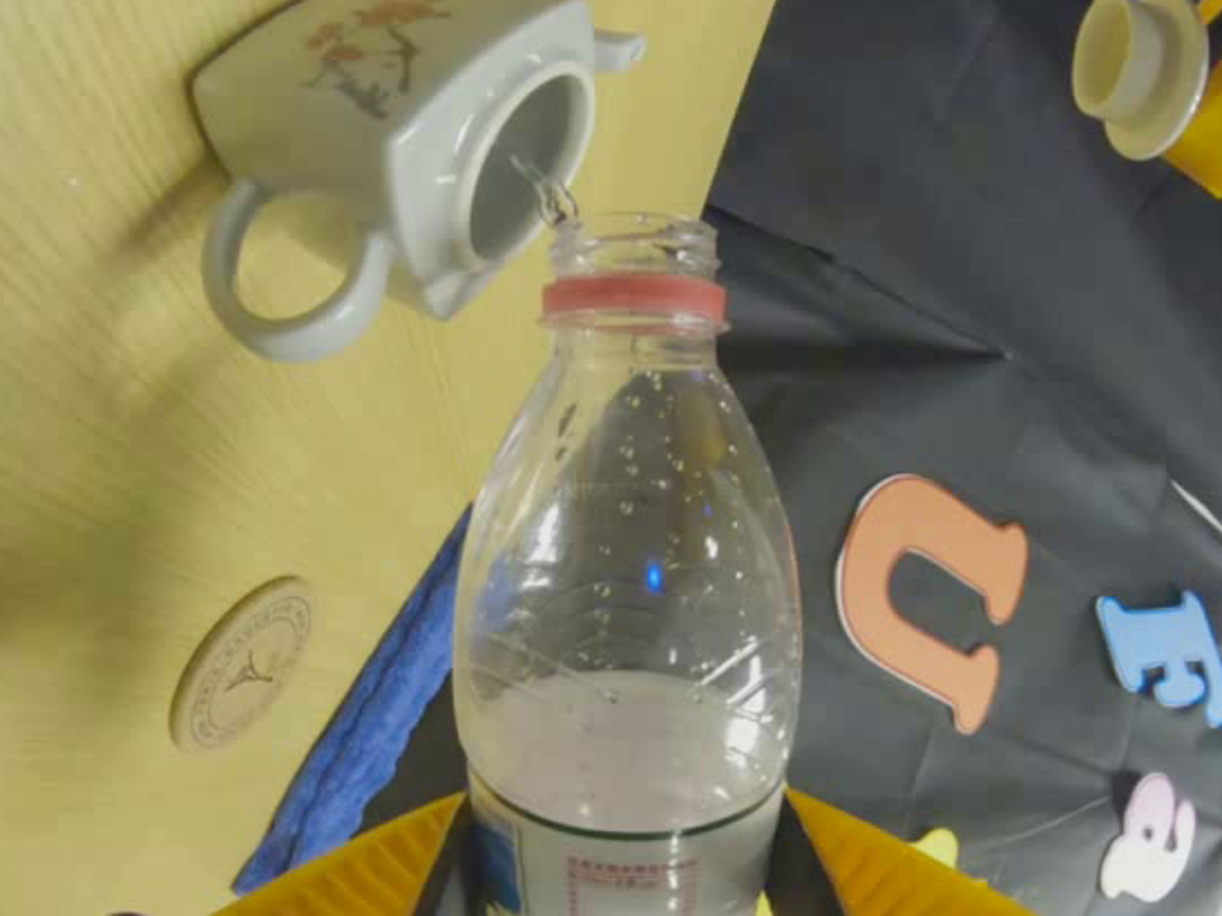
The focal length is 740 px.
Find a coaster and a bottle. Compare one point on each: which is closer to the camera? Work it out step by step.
Coaster: at (240, 666), depth ≈ 28.3 cm
Bottle: at (626, 649), depth ≈ 10.3 cm
Compare the depths: 10.3 < 28.3
Answer: bottle
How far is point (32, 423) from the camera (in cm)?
12.8
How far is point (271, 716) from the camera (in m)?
0.33
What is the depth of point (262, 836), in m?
0.38
